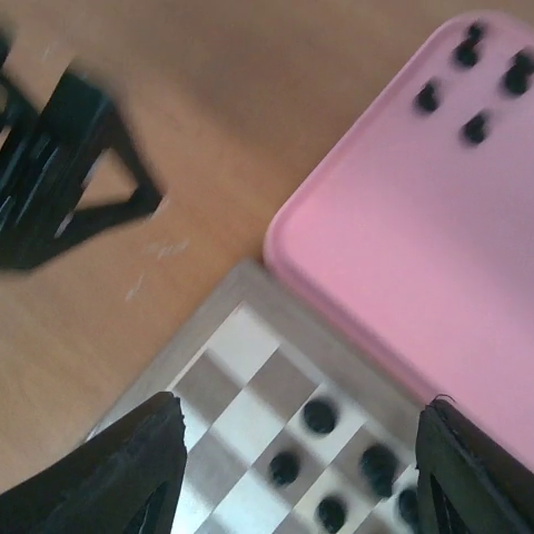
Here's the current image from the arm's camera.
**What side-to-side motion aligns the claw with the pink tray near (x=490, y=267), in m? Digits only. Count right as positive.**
0.109

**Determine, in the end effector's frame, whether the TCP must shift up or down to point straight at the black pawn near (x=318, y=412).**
down

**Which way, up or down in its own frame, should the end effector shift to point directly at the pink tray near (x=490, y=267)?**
down

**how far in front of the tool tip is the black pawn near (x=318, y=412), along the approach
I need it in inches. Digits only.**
4.1

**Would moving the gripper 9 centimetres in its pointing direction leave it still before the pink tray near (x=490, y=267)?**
Yes.

